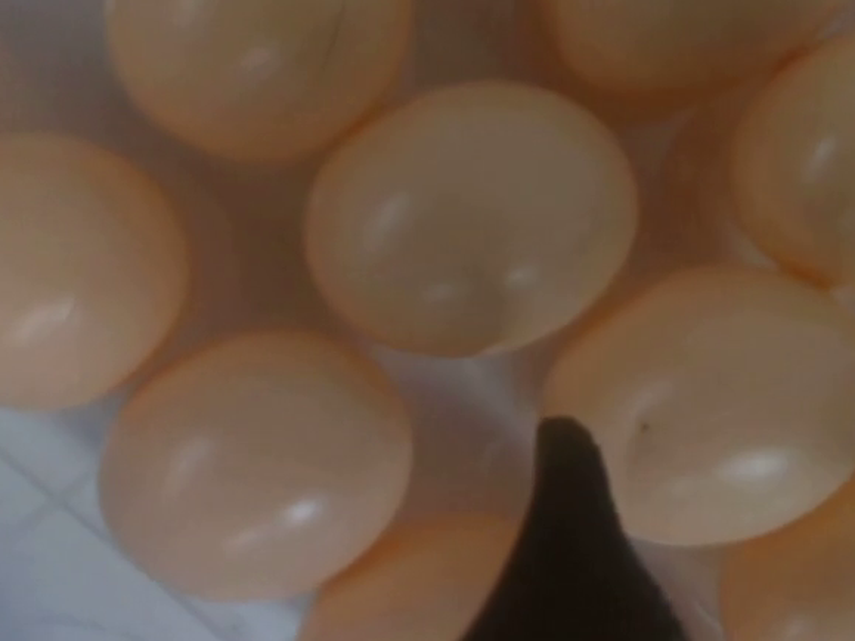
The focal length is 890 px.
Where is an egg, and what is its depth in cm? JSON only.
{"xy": [254, 470], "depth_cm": 13.9}
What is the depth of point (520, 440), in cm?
16.8
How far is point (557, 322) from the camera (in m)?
0.144
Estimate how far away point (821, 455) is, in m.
0.137
